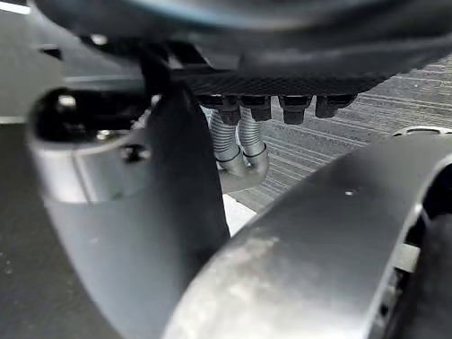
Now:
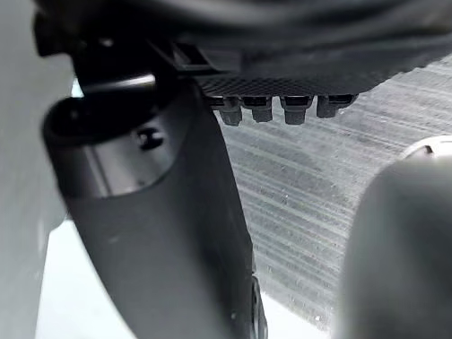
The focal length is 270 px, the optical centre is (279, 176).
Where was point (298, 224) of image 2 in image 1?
hidden
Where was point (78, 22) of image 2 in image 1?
on the gripper
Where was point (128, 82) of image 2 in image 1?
moved
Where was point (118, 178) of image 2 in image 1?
moved
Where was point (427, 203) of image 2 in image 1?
hidden
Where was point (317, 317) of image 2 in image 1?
hidden
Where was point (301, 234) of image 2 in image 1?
hidden
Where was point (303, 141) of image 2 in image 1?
[375, 130]
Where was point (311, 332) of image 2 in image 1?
hidden
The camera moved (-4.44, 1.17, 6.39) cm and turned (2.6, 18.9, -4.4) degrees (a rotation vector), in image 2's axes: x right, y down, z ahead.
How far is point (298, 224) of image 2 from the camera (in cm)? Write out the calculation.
Match in image 1: hidden, so can't triangulate
Depth by eye: about 66.7 cm
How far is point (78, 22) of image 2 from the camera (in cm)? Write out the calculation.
Match in image 1: it moves with the camera, so can't triangulate
Depth by eye: about 4.9 cm
